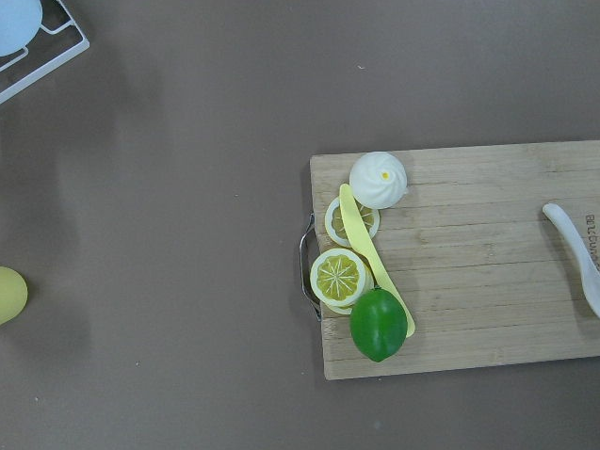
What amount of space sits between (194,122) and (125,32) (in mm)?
126

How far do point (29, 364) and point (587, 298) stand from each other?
1.929 ft

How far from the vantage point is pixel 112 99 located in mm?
477

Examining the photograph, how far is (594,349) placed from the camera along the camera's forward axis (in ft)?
1.551

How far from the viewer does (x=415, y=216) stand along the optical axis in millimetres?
473

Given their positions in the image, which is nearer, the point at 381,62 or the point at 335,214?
the point at 335,214

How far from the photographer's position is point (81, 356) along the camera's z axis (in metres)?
0.459

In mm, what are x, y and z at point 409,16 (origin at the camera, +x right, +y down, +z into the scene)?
(125, -239, 501)

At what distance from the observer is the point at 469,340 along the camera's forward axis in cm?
46.7

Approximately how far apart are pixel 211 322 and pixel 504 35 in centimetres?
46.5

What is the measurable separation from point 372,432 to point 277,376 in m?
0.120

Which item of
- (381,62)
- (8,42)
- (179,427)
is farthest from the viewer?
(381,62)

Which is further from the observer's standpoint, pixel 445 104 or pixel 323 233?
pixel 445 104

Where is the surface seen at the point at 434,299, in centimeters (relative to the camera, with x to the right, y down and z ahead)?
(14.4, 8.0, 46.8)

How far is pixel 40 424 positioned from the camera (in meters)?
0.453

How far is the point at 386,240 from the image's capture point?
0.469 metres

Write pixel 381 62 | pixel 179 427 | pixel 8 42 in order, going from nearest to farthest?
pixel 8 42 < pixel 179 427 < pixel 381 62

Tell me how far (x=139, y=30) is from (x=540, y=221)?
0.487 metres

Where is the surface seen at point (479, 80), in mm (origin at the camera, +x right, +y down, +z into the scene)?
(206, -165, 501)

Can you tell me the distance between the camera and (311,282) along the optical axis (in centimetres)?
44.5

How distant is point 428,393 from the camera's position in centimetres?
47.7

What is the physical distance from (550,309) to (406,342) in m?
0.163
